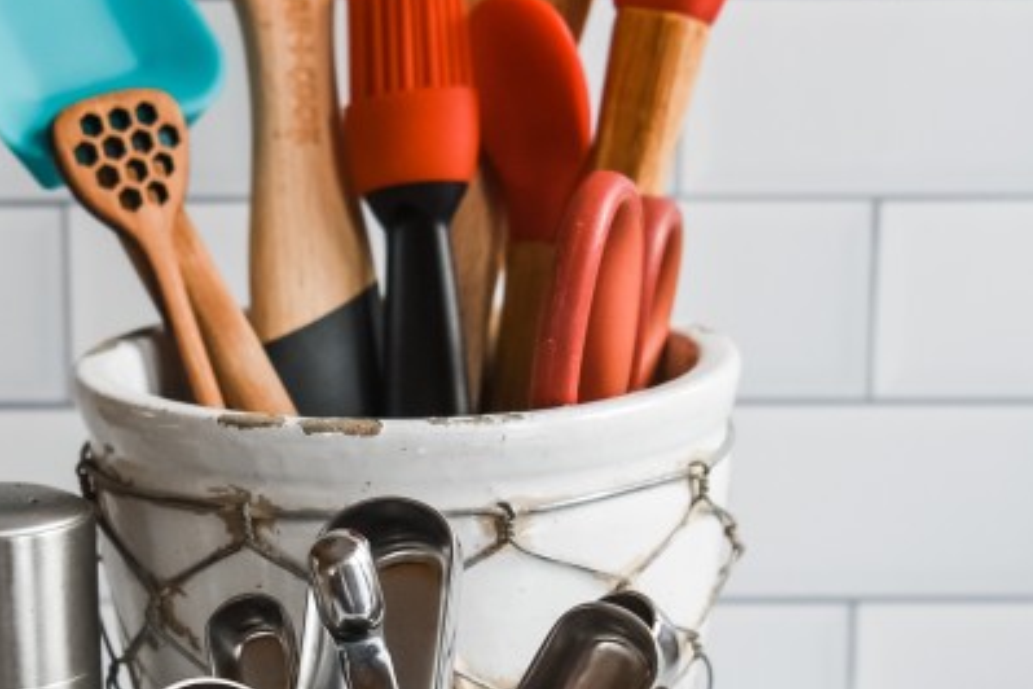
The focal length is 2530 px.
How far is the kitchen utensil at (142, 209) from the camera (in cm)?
80.8
